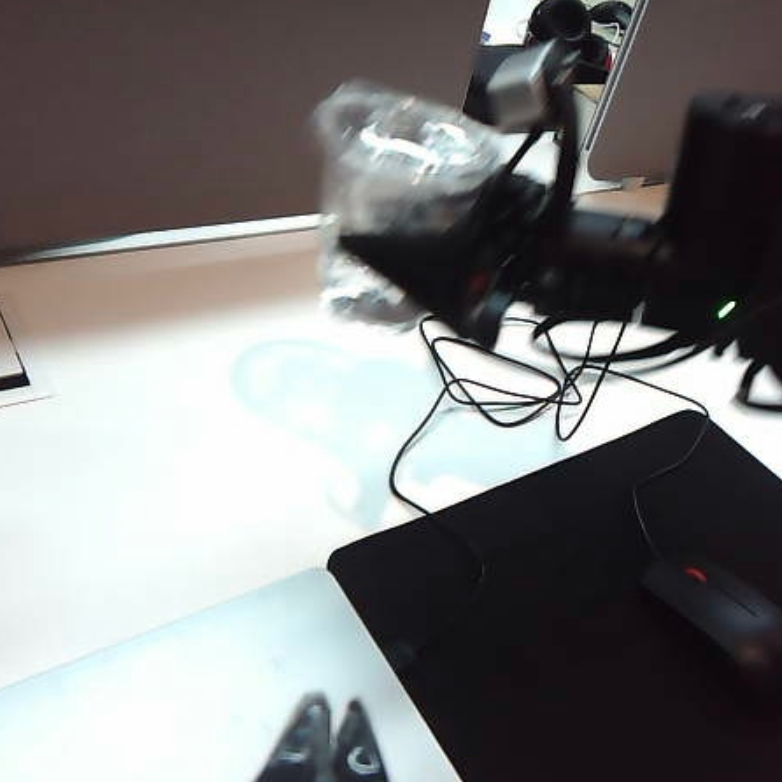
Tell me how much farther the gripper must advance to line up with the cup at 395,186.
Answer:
0.323m
